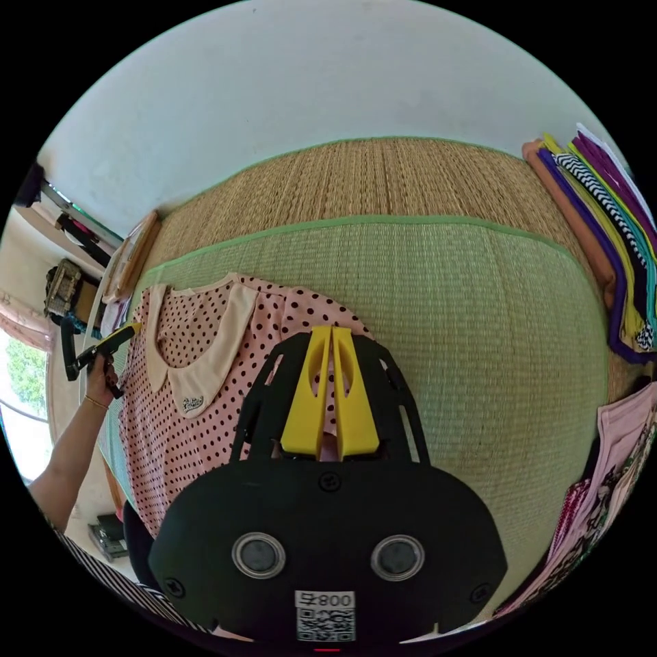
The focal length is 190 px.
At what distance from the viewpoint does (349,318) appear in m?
0.17

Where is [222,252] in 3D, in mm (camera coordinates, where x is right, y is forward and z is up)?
(-176, 268, 133)

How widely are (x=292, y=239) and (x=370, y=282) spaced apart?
0.12 m

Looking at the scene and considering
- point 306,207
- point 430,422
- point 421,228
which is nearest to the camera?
point 430,422

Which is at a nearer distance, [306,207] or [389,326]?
[389,326]

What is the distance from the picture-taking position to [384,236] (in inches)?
7.61

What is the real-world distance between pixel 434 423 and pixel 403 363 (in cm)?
6.1

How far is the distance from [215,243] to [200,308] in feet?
0.42

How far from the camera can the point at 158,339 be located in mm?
256

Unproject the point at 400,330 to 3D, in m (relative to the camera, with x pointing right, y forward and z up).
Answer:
(0.064, 0.167, 0.003)

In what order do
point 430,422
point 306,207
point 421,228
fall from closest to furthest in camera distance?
point 430,422 → point 421,228 → point 306,207

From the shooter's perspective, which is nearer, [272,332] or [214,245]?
[272,332]

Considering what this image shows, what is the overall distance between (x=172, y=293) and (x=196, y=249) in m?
0.10

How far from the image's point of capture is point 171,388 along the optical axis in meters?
0.22

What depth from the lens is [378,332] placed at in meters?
0.17

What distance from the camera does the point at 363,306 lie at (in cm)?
18.2

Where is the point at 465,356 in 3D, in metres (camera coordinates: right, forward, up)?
(0.119, 0.142, -0.020)

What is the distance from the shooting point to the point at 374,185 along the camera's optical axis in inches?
8.58

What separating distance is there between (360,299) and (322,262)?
65mm

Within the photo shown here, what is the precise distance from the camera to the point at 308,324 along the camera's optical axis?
0.18 meters

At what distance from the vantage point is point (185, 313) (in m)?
0.25

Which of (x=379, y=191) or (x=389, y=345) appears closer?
(x=389, y=345)

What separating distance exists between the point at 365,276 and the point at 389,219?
0.08 metres
